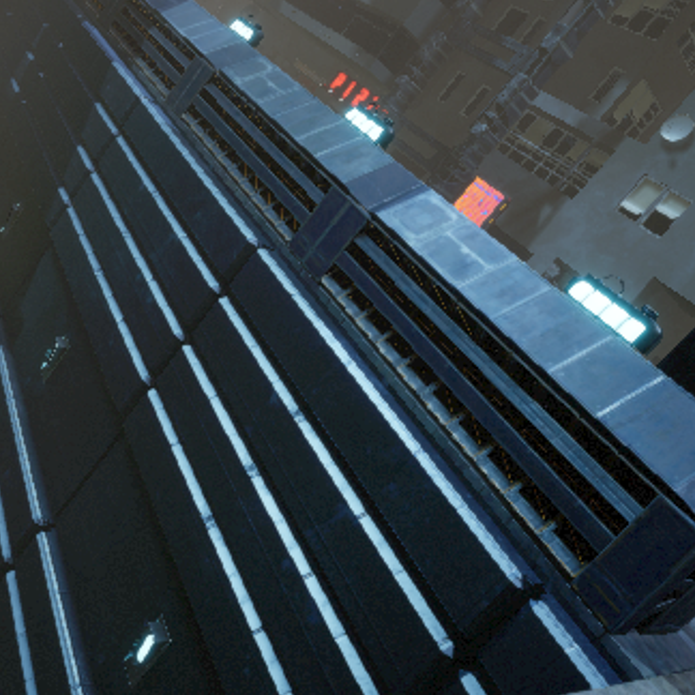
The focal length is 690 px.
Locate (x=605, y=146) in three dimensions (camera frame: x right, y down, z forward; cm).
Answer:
(807, -636, 2128)

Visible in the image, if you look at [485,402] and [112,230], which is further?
[112,230]

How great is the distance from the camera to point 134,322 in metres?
11.4

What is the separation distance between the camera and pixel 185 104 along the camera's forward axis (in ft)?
43.8

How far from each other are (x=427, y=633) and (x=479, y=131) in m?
17.9

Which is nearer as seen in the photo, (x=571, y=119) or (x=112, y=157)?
(x=112, y=157)

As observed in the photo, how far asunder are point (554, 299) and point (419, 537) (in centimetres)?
307

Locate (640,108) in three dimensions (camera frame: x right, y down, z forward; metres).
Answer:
(10.33, -8.54, 23.95)

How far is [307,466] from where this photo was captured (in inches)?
322

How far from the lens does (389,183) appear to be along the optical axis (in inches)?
395

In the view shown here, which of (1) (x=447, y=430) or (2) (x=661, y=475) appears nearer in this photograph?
(2) (x=661, y=475)

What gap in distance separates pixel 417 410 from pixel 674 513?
111 inches

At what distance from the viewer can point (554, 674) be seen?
233 inches

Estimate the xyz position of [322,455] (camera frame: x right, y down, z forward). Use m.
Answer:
(-0.30, 1.22, 8.12)

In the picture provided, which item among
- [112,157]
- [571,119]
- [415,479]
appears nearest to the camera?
[415,479]

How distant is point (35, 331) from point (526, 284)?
34.1ft

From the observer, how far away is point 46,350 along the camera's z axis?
13473mm

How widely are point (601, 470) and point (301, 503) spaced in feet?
10.9

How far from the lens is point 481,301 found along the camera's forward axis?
8001 millimetres

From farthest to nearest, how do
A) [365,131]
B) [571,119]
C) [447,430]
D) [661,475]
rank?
[571,119]
[365,131]
[447,430]
[661,475]

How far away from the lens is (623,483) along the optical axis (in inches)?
260

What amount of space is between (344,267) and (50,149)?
1029 centimetres

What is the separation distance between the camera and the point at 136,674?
9295 millimetres
